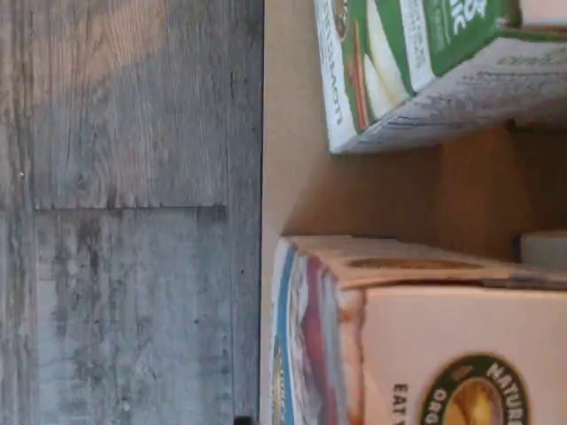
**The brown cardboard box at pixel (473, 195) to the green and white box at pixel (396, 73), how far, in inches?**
6.5 inches.

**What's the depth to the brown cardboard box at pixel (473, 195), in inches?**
11.9 inches.

